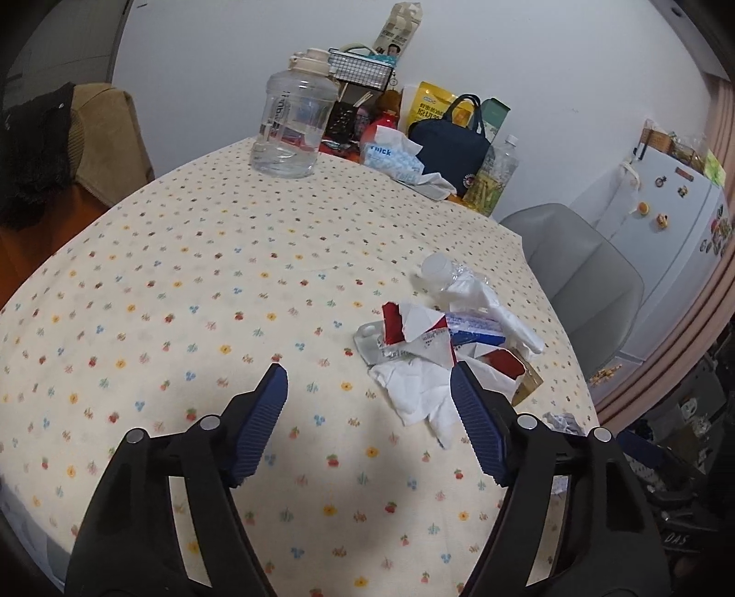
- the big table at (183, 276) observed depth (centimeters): 20.7
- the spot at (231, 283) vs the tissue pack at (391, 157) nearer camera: spot at (231, 283)
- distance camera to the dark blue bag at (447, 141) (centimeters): 63.9
